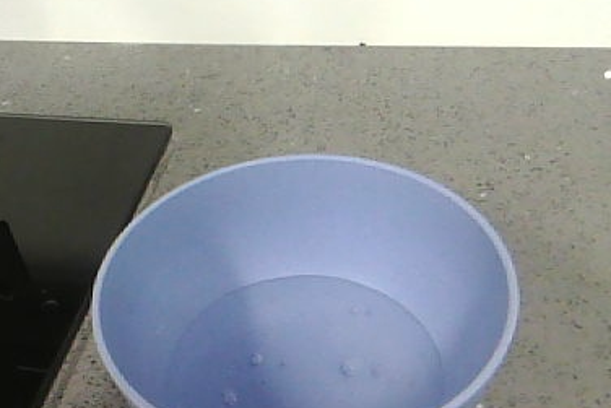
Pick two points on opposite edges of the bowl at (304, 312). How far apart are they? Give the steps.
Actual size ≈ 13.9 cm
Opposite edges: (95, 325), (514, 325)
Size in the image = 514 - 95 = 419 px
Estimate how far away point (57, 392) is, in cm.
35.2
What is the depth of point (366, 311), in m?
0.33
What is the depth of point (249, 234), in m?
0.34
